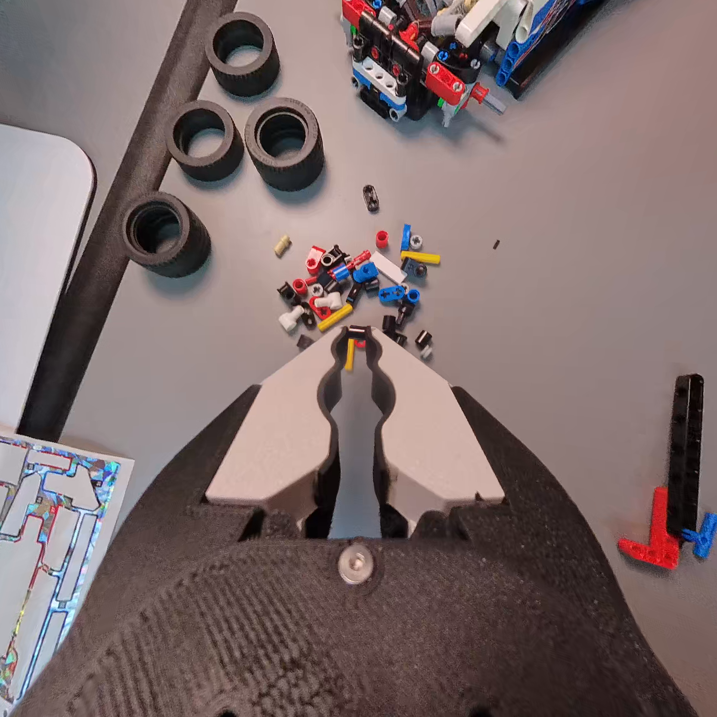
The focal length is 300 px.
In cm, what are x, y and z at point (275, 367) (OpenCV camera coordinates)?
(-5.0, 0.5, 18.2)

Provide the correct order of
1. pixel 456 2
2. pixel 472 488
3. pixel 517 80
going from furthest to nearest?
pixel 517 80, pixel 456 2, pixel 472 488

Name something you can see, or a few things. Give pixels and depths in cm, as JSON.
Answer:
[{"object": "partly built car", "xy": [419, 58], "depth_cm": 15.6}, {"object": "sticker sheet", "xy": [46, 535], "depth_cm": 17.3}]

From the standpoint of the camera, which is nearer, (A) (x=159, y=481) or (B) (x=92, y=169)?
(A) (x=159, y=481)

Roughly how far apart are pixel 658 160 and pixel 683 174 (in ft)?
0.055

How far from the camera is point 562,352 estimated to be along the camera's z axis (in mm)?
178

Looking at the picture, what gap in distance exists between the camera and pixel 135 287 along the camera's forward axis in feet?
0.612

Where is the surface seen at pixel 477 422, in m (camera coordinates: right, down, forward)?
(0.033, 0.018, 0.083)

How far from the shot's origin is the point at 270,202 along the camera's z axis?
0.621 ft

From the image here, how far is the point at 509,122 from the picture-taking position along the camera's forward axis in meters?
0.190

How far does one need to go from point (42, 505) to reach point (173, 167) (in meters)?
0.218

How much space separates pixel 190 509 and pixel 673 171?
0.971 ft

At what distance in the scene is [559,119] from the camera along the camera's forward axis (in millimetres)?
189

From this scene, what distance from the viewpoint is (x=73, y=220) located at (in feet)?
0.614

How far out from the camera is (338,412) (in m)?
0.179

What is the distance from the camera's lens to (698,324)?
17.7cm

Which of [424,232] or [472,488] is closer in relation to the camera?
[472,488]

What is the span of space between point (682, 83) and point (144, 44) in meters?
0.346
